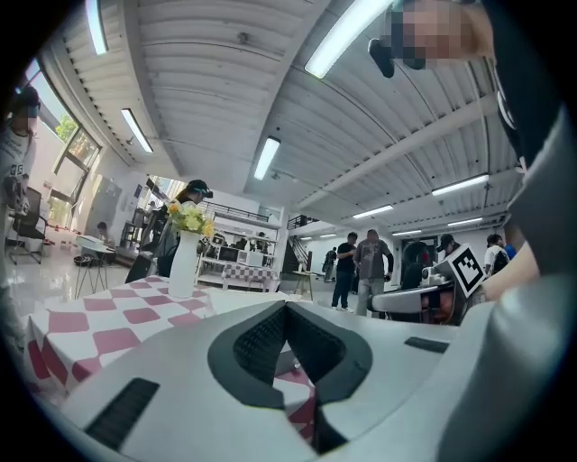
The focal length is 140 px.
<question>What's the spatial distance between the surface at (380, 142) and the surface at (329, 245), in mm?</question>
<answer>About 4155 millimeters.</answer>
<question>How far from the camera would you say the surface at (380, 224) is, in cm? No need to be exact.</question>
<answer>About 498 centimeters.</answer>
